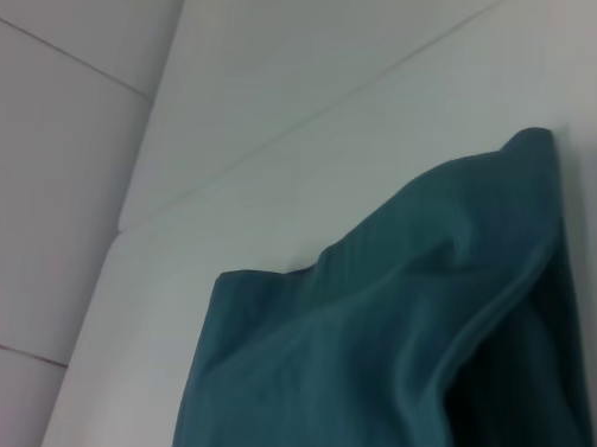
Q: Along the viewing direction, how far away is the point at (306, 293)? Roughly is fine. Use a full sentence.
A: The range from the camera to the point at (306, 293) is 0.42 metres.
Q: Tell me how far into the scene the point at (344, 218) sits, measured from the camera. Roughly is fine. Use a full sentence.
A: The range from the camera to the point at (344, 218) is 0.47 metres.
Q: Tell me the distance from the viewpoint to the point at (108, 172). Roughly is fine. Use a full sentence.
A: The point at (108, 172) lies at roughly 0.98 metres from the camera.
Q: Estimate depth: the point at (162, 257). Roughly is fine. Use a full sentence.
A: Looking through the camera, the point at (162, 257) is about 0.74 metres away.
Q: I'm trying to tell which is farther from the camera, the point at (17, 273) or the point at (413, 115). Use a full sentence.
A: In terms of distance to the camera, between the point at (17, 273) and the point at (413, 115) the larger belongs to the point at (17, 273).
